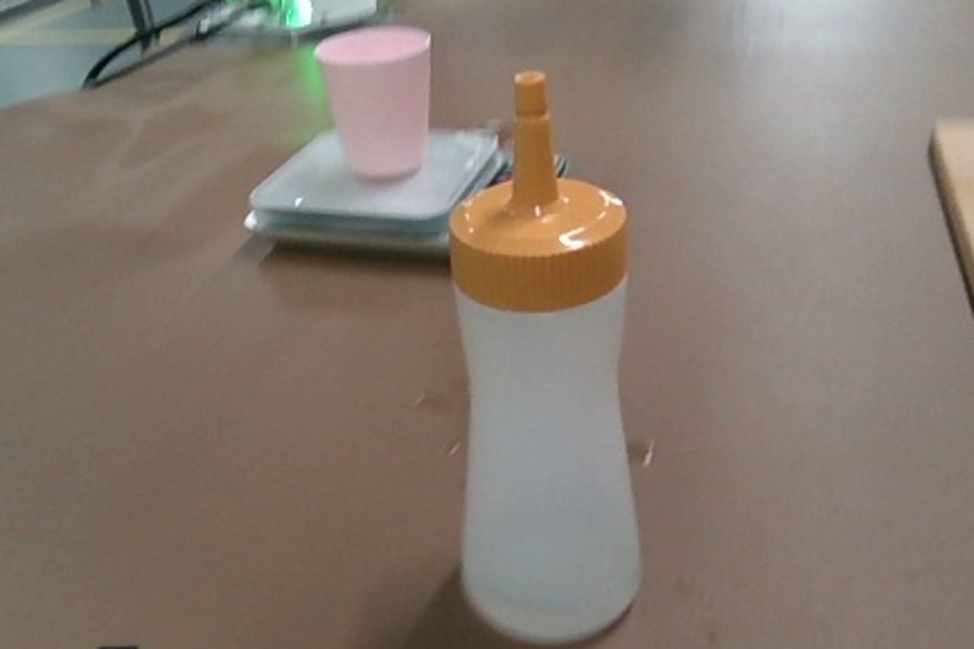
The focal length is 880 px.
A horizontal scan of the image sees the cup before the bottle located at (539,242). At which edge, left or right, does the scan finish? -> right
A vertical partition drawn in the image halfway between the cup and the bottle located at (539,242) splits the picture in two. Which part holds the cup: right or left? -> left
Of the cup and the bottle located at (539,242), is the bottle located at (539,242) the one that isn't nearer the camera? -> no
